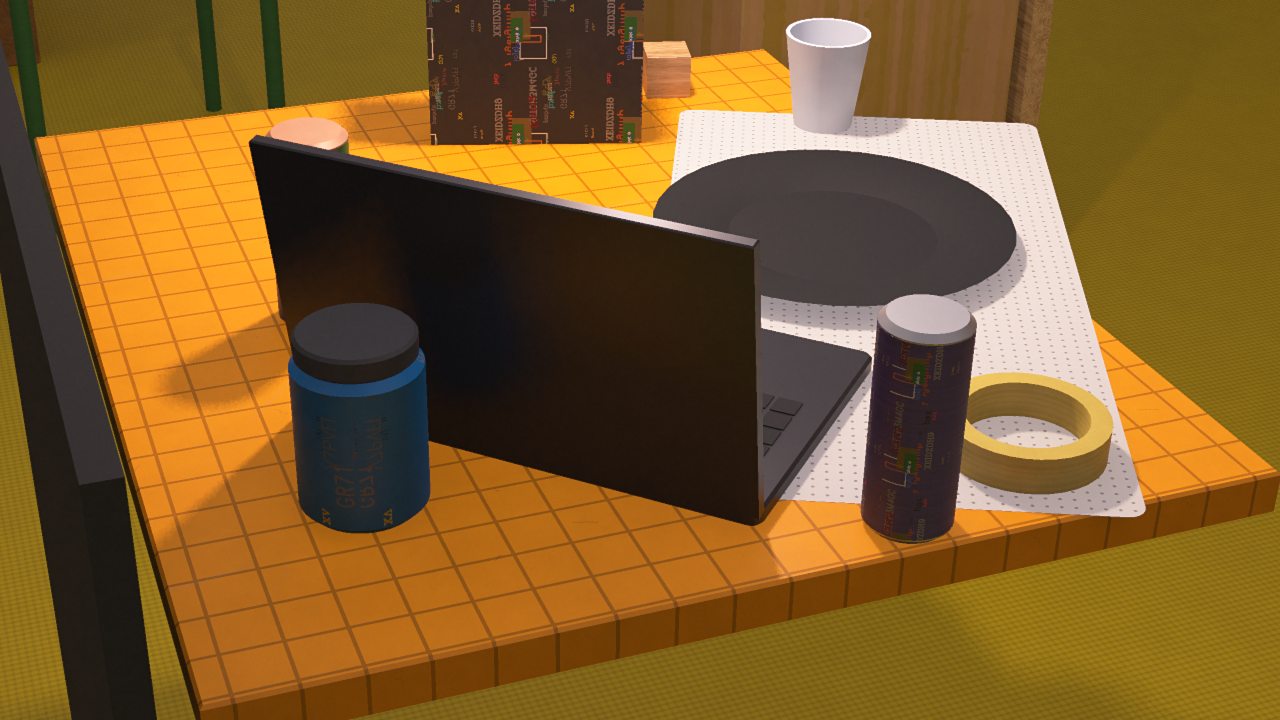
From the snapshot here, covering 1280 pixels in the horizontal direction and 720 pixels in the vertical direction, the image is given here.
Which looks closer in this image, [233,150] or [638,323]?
[638,323]

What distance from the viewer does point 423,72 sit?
3697 mm

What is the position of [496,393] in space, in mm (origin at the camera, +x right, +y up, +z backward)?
(-83, -19, -1127)

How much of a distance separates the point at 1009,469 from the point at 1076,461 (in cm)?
3.9

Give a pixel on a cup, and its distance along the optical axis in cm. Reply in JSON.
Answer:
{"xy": [825, 72], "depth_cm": 157.0}

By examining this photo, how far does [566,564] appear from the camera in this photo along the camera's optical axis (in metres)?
1.072

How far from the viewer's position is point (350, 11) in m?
3.985

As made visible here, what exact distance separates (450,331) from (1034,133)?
68.4 centimetres

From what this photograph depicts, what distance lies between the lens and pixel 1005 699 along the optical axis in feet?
6.948

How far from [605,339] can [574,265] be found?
0.158ft

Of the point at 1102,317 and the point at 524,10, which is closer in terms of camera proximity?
the point at 524,10

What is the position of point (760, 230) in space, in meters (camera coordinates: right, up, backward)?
(0.088, 0.095, -1.434)

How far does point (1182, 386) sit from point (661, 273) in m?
1.853

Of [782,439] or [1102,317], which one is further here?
[1102,317]

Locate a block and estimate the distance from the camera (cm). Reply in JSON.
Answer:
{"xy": [666, 70], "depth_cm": 165.4}

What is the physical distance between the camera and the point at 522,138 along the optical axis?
1571mm

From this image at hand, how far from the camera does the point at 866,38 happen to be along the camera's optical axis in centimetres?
157.6

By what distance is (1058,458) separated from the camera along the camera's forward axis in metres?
1.131

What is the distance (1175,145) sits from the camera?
345.7cm
